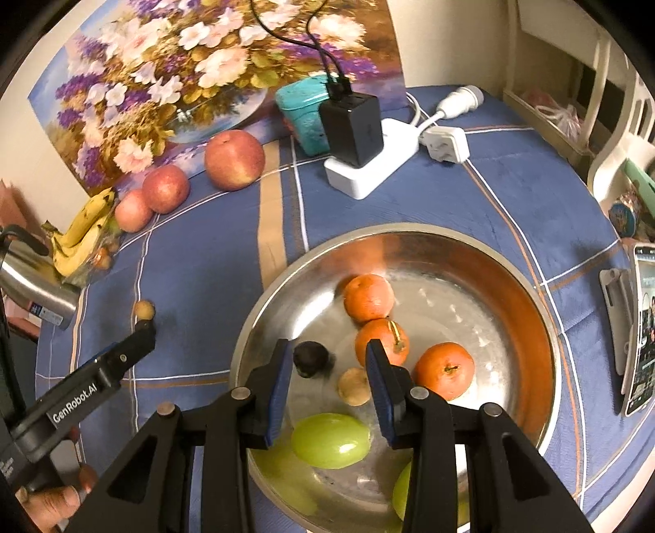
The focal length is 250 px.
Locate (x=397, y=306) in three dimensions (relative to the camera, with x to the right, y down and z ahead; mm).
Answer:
(54, 19, 187)

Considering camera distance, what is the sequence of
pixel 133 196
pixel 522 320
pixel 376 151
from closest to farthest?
1. pixel 522 320
2. pixel 376 151
3. pixel 133 196

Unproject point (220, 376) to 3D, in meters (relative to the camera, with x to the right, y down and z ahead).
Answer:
(-0.092, 0.082, 0.195)

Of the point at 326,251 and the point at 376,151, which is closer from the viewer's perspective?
the point at 326,251

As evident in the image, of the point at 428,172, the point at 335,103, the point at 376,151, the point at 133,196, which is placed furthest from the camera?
the point at 133,196

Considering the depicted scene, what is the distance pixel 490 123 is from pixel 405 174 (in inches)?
7.82

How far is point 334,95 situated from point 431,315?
0.641 feet

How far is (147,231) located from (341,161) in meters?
0.307

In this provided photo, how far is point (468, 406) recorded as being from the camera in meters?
0.144

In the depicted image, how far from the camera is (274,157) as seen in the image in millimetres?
306

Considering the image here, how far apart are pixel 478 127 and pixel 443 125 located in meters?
0.056

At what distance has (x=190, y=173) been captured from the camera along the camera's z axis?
34.0cm

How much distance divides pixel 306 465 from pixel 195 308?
17.9 cm

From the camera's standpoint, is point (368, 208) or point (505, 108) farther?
point (505, 108)

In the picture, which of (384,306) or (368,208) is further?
(368,208)

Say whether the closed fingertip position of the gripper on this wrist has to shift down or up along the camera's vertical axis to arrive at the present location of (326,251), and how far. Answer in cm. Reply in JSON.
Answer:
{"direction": "up", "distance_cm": 5.9}

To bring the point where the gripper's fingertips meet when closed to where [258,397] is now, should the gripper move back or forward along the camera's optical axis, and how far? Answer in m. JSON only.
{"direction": "back", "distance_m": 0.052}

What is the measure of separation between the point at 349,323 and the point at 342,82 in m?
0.199

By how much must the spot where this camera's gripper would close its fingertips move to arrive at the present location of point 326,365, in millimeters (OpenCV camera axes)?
(-1, 27, 52)

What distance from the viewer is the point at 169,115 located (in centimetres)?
25.3

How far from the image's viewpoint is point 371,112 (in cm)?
17.7

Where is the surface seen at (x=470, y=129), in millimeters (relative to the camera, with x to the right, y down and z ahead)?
(199, -209, 258)

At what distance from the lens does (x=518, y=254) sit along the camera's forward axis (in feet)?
0.574

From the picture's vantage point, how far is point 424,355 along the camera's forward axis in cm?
14.8

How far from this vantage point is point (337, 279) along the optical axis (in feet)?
0.648

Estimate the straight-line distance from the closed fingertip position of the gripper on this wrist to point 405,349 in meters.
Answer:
0.054

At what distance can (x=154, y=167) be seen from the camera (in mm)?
311
